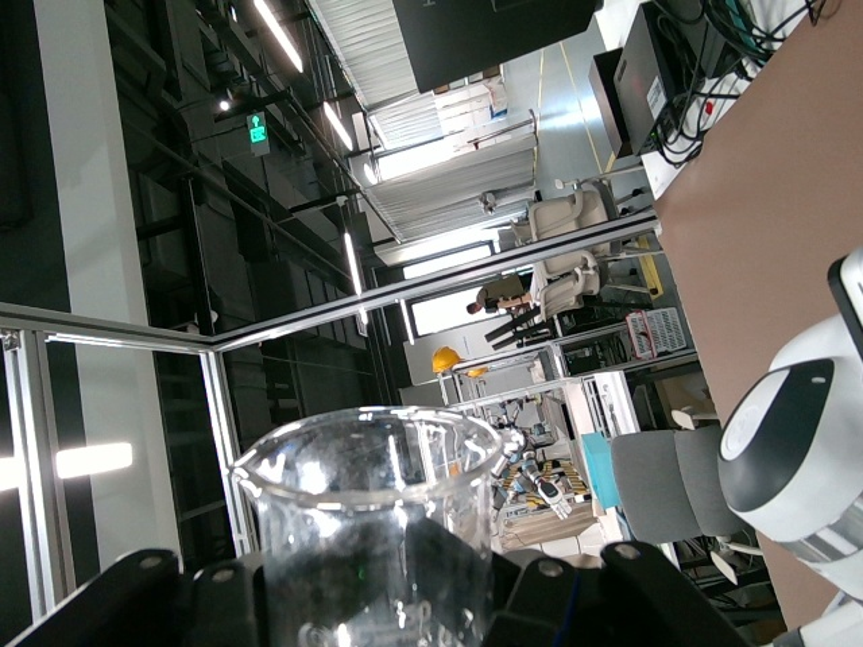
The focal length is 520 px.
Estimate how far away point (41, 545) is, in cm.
74.5
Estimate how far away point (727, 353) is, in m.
1.02
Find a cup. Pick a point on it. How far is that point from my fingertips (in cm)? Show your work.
Where the fingertips would meet: pixel (400, 515), depth ≈ 16.4 cm
Cup: pixel (372, 498), depth ≈ 9.2 cm
Ahead = object depth - fingertip depth = 9.2 - 16.4 = -7.2 cm
Right of the fingertips ≈ 0.0 cm
Down from the fingertips ≈ -2.9 cm
Straight-line distance = √(ahead² + right² + down²) = √((-7.2)² + 0.0² + (-2.9)²) = 7.8 cm
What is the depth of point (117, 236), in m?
2.49
